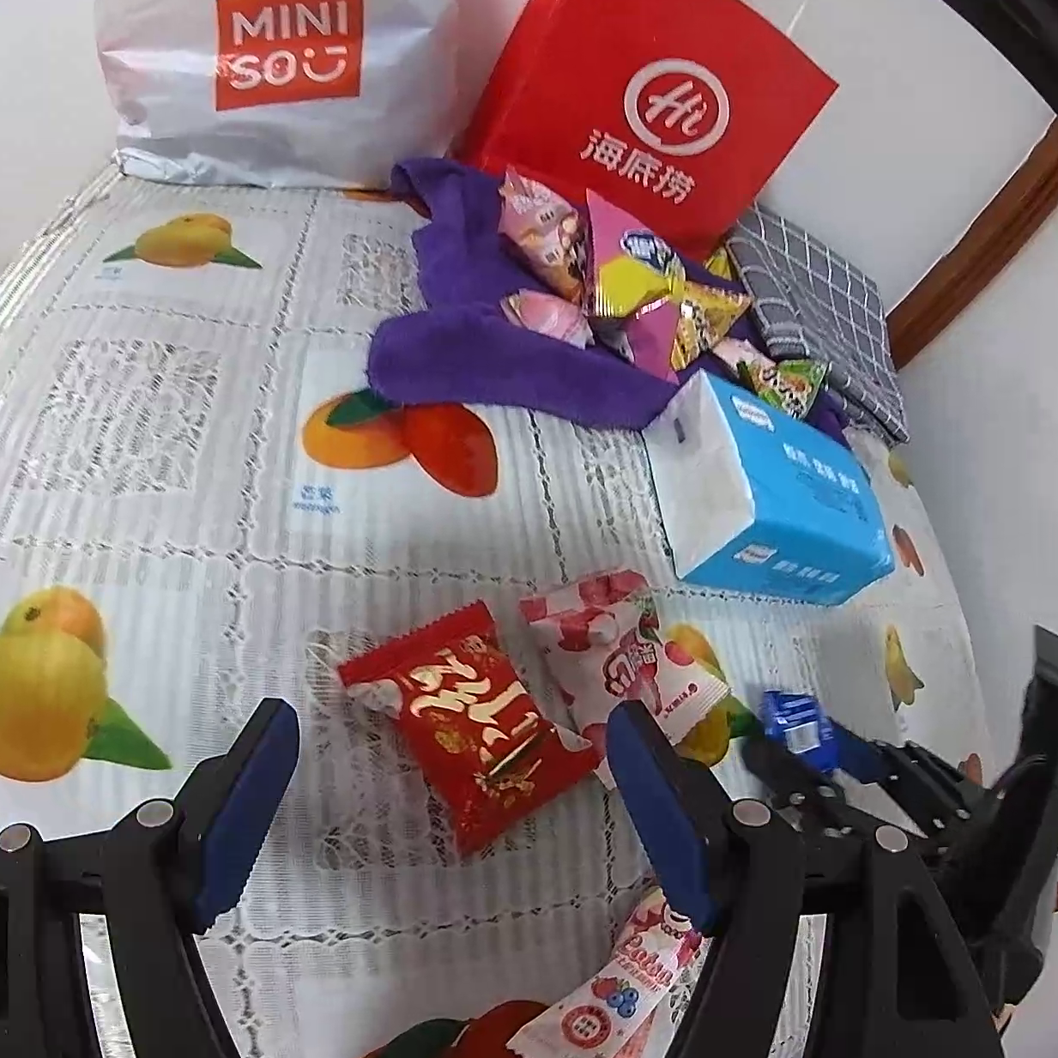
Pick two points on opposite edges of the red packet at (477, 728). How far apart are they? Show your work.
Real size ≈ 6.6 cm
Opposite edges: (410, 633), (534, 810)
Size in the image = √((534 - 410)² + (810 - 633)²) = 216 px
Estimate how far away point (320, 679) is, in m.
0.157
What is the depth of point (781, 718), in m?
0.185
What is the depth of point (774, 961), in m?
0.041
